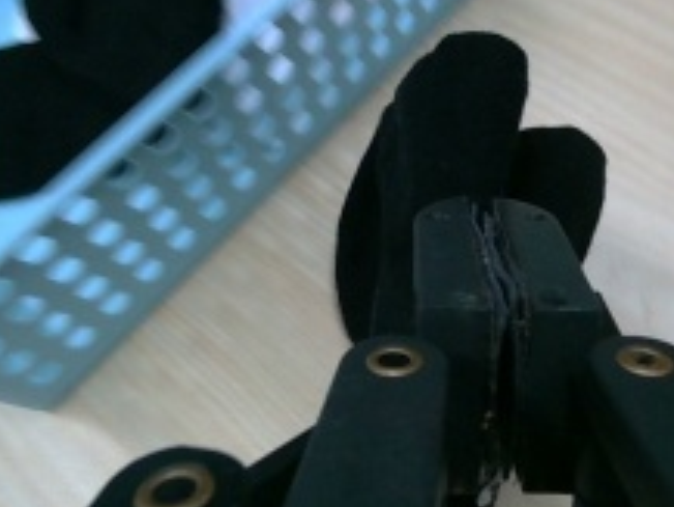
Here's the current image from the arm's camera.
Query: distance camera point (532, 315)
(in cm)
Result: I'd say 7.5 cm.
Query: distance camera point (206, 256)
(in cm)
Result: I'd say 26.1 cm.
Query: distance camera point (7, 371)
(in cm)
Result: I'd say 21.4 cm.
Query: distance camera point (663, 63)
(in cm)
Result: I'd say 25.9 cm.
